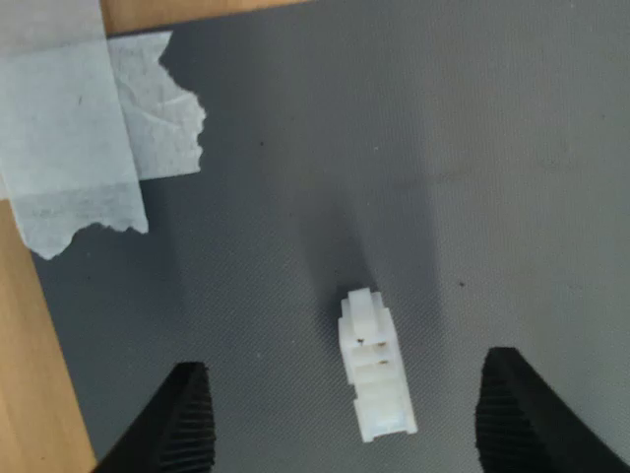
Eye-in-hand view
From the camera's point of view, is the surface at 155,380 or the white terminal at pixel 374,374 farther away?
The surface at 155,380.
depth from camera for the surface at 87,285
5.7 in.
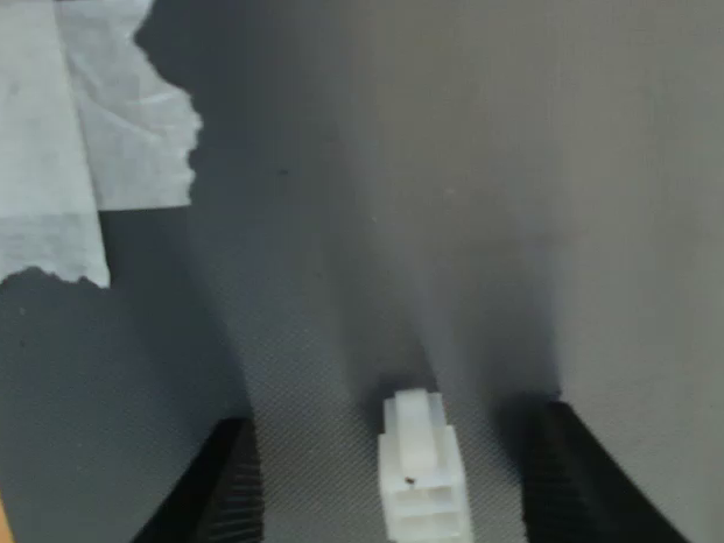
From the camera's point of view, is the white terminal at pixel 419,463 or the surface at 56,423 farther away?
The surface at 56,423.
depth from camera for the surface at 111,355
4.6 in.
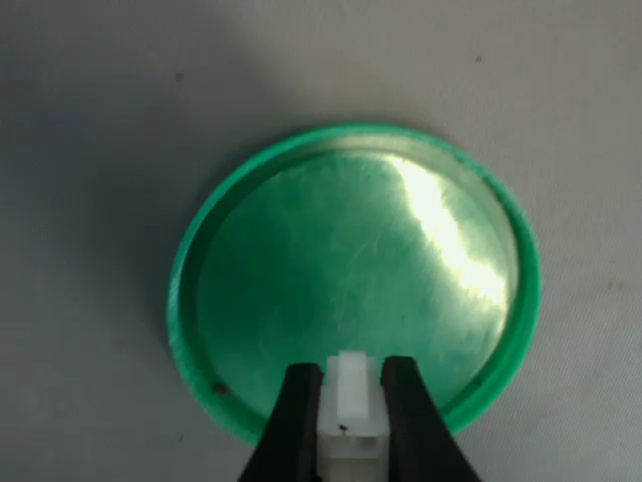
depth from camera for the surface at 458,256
5.8 in.
